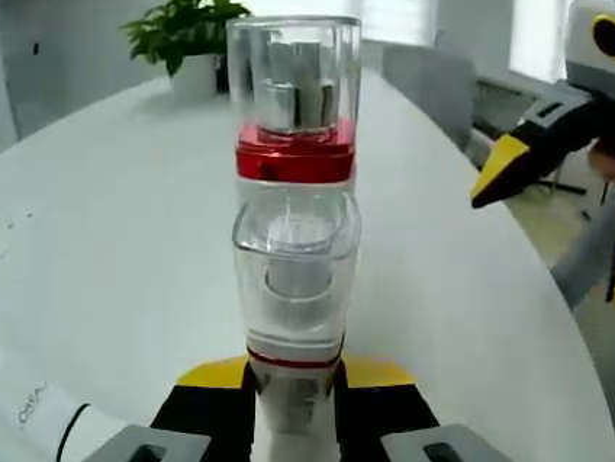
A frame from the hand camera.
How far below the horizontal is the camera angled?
36°.
